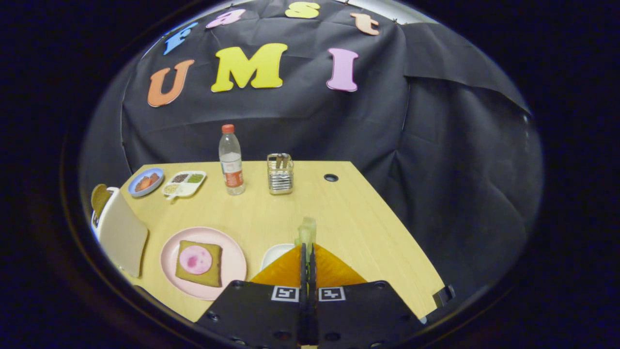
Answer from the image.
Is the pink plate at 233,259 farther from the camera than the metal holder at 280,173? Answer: No.
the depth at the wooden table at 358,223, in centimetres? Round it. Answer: 40
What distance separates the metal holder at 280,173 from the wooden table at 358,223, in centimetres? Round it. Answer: 27
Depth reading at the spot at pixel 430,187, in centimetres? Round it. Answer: 65
